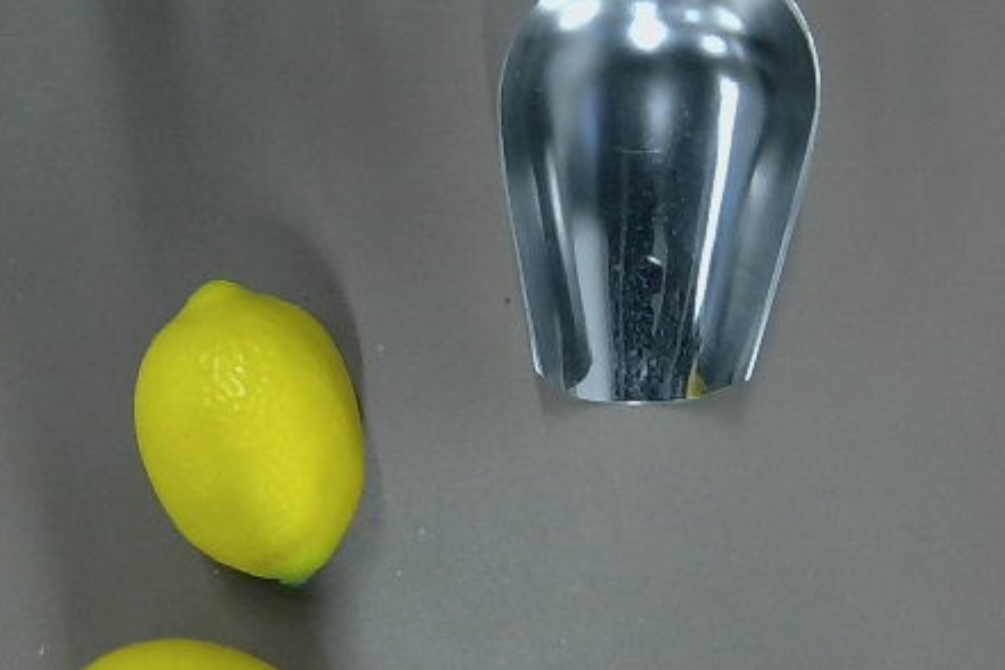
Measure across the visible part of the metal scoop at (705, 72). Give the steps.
Real size ≈ 9.5 cm
Opposite edges: (504, 72), (819, 72)
Size in the image = 819 − 504 = 315 px
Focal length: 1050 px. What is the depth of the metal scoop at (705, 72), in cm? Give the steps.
Distance = focal length × real size ÷ size in the image = 1050 × 9.5 ÷ 315 = 31.7 cm
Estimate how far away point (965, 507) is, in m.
0.368
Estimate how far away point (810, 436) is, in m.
0.365
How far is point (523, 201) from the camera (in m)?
0.330
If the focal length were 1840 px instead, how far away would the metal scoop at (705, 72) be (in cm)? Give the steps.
Distance = focal length × real size ÷ size in the image = 1840 × 9.5 ÷ 315 = 55.5 cm
